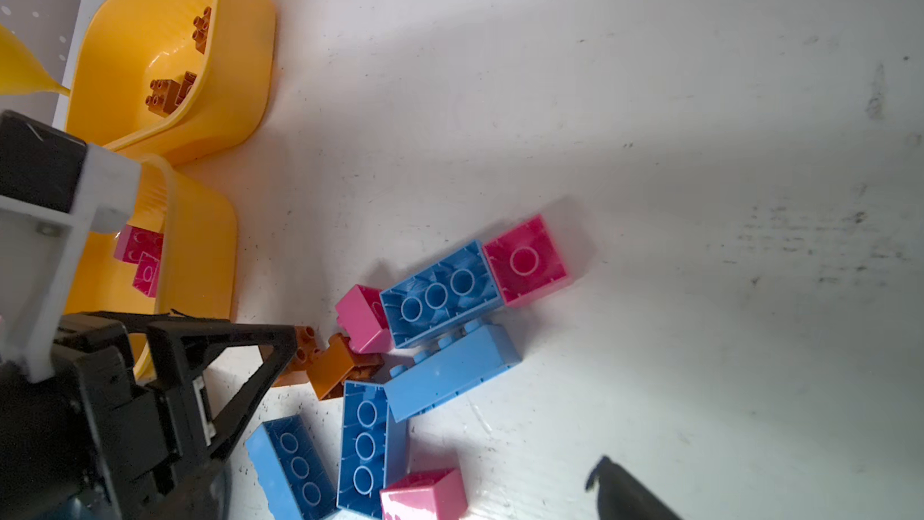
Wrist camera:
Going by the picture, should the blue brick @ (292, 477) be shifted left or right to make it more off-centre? left
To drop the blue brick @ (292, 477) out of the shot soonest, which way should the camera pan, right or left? right
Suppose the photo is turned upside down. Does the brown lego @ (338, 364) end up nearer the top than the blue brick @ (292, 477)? no
